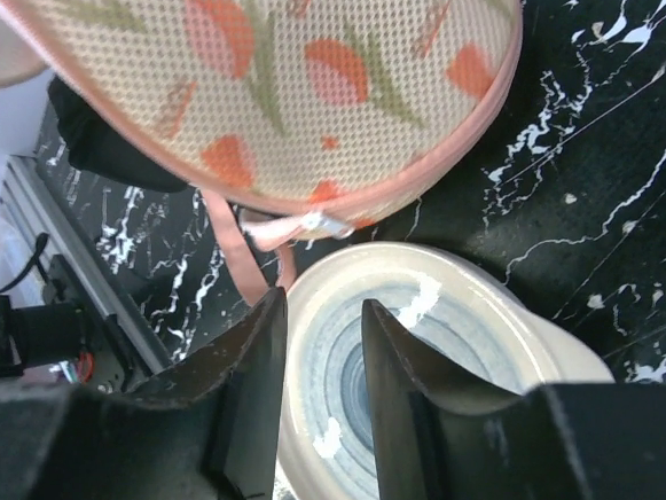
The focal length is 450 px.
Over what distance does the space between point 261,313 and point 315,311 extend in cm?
17.1

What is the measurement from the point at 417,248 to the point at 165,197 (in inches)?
10.37

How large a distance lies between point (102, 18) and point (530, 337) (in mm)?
205

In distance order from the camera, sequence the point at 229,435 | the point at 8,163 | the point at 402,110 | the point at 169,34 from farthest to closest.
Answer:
the point at 8,163 > the point at 402,110 > the point at 169,34 > the point at 229,435

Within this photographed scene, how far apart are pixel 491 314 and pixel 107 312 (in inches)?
15.66

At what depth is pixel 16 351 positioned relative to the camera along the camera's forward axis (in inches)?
16.38

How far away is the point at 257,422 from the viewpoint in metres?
0.093

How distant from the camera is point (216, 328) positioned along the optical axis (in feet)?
1.189

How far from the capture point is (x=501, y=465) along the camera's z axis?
43 mm

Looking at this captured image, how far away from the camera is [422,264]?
9.39 inches

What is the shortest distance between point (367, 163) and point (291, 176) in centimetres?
3.1

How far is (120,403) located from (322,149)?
0.487 ft

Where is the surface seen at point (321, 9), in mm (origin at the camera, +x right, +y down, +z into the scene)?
(-4, -85, 158)

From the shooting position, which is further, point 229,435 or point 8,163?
point 8,163

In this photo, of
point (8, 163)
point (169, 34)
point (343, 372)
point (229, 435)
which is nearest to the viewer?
point (229, 435)

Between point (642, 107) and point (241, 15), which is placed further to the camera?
point (642, 107)

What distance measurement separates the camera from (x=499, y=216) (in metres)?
0.231

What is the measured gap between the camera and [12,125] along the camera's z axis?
0.598 meters

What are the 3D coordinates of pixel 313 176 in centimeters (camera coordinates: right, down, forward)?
(-0.8, -3.0, 18.1)

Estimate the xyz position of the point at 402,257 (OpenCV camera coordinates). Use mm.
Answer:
(37, 4, 241)

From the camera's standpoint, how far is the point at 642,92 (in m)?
0.194

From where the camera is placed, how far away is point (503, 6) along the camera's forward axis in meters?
0.179

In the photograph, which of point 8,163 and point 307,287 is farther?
point 8,163
